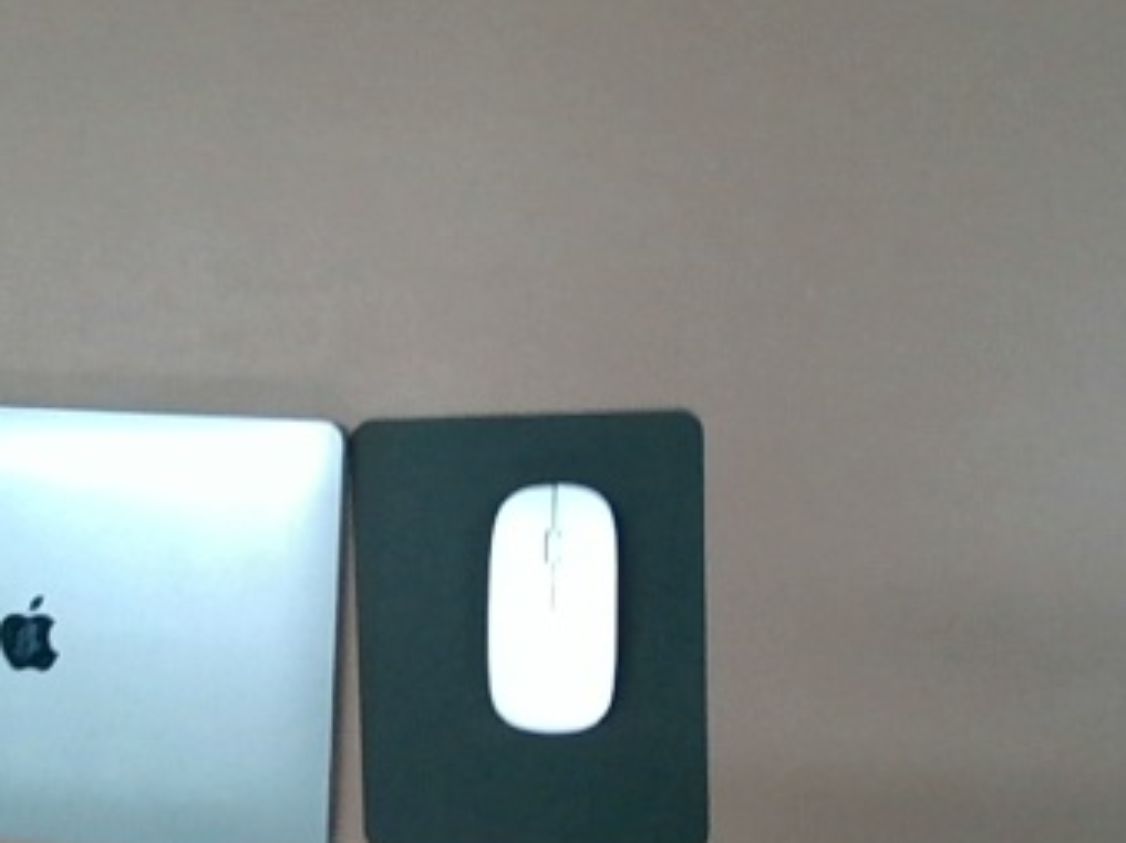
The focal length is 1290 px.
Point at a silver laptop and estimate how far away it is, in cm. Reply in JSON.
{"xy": [24, 622], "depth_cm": 62.2}
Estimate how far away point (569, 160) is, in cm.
59.0
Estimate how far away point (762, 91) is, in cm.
58.0
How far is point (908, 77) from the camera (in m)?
0.574
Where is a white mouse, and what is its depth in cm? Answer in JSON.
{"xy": [556, 545], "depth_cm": 58.8}
